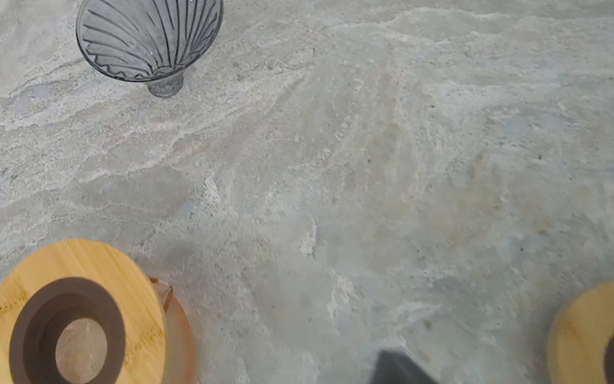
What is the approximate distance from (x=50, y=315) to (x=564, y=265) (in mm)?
310

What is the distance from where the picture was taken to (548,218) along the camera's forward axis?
38.3 centimetres

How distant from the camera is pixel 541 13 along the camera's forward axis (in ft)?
1.458

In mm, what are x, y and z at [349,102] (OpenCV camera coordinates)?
(29, -66, 404)

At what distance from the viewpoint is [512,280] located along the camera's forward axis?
1.203ft

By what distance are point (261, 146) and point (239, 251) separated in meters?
0.079

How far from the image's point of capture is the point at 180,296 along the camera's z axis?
340mm

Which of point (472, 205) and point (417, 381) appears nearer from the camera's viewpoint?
point (417, 381)

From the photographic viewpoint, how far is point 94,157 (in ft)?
1.210

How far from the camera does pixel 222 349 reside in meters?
0.331

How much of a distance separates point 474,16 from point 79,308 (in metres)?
0.370

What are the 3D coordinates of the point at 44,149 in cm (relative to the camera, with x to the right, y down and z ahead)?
(-21.8, -2.9, 36.7)

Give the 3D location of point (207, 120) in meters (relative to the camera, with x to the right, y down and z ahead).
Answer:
(-0.081, -0.053, 0.389)

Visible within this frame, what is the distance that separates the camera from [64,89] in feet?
1.276

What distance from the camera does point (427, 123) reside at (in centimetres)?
40.1

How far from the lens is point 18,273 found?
23.6cm

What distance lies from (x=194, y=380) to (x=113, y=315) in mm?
104

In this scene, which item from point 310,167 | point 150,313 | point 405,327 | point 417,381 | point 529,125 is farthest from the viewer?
point 529,125

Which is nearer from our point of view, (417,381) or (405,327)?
(417,381)

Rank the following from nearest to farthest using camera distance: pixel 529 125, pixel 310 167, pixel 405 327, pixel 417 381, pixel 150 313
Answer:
pixel 417 381
pixel 150 313
pixel 405 327
pixel 310 167
pixel 529 125

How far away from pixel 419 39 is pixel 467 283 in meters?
0.180

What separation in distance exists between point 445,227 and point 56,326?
0.256 m

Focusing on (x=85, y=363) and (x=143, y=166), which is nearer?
(x=85, y=363)
